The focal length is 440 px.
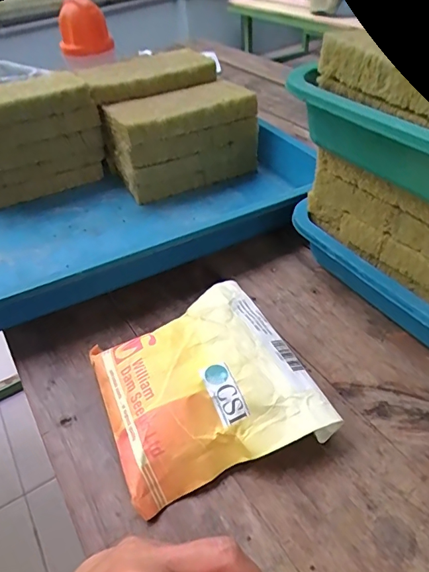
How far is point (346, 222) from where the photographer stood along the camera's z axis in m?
0.33

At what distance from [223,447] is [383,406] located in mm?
108

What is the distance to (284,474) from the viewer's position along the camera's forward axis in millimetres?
255

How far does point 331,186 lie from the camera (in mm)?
327

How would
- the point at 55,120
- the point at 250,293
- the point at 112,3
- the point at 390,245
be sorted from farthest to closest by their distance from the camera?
the point at 112,3, the point at 55,120, the point at 250,293, the point at 390,245

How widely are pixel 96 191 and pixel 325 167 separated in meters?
0.28

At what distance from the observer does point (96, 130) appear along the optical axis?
48.0 centimetres

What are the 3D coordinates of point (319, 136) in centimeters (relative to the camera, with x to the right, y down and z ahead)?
(7.2, -10.2, 30.2)

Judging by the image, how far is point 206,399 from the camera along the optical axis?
25.9cm

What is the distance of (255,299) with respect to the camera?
362mm

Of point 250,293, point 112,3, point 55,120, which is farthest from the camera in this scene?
point 112,3

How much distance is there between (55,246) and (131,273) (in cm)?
11.7

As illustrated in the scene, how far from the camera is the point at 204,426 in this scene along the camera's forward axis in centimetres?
25.4

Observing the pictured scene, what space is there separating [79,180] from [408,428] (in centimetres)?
41.8

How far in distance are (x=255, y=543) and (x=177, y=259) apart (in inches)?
8.72

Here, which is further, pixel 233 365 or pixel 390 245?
pixel 390 245

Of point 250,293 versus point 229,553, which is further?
point 250,293

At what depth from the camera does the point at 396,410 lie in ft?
0.92

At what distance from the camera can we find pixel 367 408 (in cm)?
28.2

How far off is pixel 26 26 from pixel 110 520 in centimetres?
116.0

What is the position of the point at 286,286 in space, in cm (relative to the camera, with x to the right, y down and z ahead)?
(6.1, 0.1, 37.0)

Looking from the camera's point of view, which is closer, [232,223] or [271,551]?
[271,551]

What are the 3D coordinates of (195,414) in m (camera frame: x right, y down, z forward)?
(-0.011, 0.074, 0.256)
